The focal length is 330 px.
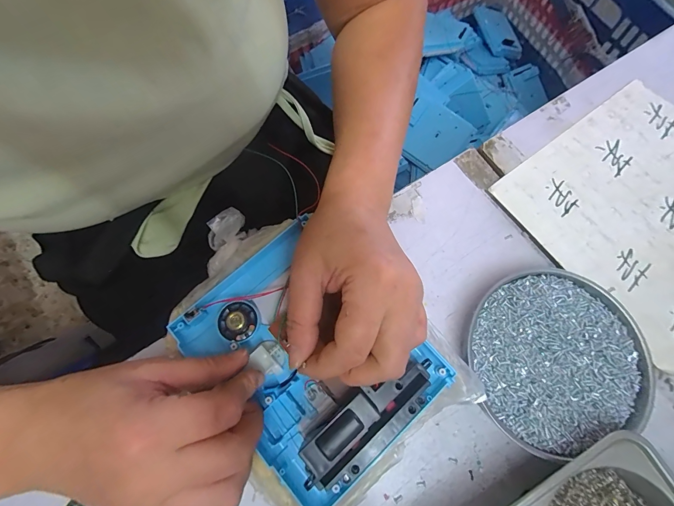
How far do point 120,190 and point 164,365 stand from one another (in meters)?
0.118

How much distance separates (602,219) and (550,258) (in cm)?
6.3

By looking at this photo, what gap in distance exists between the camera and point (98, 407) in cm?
16.6

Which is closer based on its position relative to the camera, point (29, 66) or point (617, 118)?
point (29, 66)

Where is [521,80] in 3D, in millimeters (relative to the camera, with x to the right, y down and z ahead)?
(578, -539, 1030)

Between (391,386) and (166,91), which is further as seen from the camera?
(391,386)

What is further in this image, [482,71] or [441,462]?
[482,71]

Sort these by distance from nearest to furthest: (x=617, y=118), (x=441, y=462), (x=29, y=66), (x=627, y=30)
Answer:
1. (x=29, y=66)
2. (x=441, y=462)
3. (x=617, y=118)
4. (x=627, y=30)

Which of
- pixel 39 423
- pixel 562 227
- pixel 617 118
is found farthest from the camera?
pixel 617 118

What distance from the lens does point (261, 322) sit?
256mm

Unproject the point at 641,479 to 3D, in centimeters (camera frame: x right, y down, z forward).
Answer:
(20.6, 15.3, 22.0)

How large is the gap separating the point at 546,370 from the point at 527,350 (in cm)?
1.9

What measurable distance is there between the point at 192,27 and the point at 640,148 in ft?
1.322

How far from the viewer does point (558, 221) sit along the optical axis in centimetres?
29.8

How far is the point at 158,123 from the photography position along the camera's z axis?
201mm

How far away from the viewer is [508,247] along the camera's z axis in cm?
30.4

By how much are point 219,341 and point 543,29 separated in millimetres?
1238

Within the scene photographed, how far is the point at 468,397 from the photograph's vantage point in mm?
234

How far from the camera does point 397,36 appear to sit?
10.82 inches

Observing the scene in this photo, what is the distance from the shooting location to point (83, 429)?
16.1cm

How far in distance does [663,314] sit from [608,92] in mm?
232

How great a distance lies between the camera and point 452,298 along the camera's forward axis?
0.287 metres

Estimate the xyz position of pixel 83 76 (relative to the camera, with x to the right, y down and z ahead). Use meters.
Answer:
(-0.122, -0.084, 0.163)
